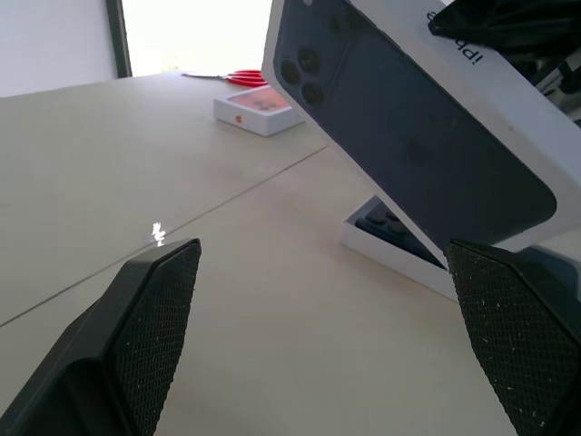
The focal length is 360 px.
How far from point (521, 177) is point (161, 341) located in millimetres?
144

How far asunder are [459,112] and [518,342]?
105 millimetres

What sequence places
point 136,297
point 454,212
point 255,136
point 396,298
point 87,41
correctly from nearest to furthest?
point 136,297 < point 454,212 < point 396,298 < point 255,136 < point 87,41

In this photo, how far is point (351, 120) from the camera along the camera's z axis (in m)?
0.19

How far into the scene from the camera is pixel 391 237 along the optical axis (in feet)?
0.87

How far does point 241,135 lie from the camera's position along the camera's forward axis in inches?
17.54

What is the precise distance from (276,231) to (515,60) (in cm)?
19.3

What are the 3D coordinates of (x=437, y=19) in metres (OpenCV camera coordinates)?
(0.057, -0.078, 0.137)

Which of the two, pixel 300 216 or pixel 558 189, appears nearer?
pixel 558 189

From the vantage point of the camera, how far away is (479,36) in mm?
138

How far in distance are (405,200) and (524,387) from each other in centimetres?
13.4

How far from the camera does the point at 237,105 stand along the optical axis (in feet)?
1.48

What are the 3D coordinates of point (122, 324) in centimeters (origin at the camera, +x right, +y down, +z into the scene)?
(-2.9, 1.8, 6.0)

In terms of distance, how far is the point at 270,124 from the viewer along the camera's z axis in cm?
44.2

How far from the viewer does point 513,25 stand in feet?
0.44

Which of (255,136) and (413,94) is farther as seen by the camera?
(255,136)

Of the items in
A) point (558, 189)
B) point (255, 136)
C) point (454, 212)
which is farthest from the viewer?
point (255, 136)

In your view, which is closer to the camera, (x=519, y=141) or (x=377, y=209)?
(x=519, y=141)

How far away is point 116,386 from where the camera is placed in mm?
58

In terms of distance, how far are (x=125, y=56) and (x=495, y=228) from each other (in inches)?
36.44

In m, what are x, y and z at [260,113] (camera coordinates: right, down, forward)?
(-0.037, -0.130, 0.436)

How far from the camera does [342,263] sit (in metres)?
0.27

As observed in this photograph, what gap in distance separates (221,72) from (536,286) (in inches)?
28.49
